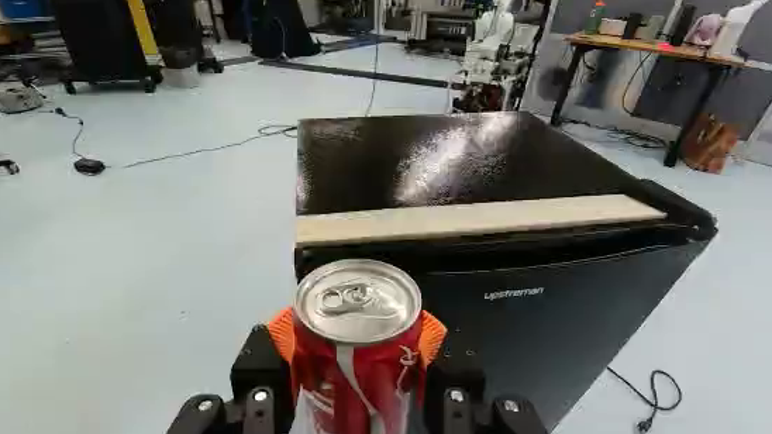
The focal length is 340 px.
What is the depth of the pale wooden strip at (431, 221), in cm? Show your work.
Physical size ≈ 42.0 cm
Edge pixels: (298, 230), (651, 208)
Apparent size = sqrt((651 - 298)^2 + (230 - 208)^2) = 354 px
Depth = focal length * physical size / apparent size = 340 * 42.0 / 354 = 40.3 cm
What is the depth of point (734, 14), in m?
1.90
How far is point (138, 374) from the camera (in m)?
1.05
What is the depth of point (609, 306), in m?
0.42
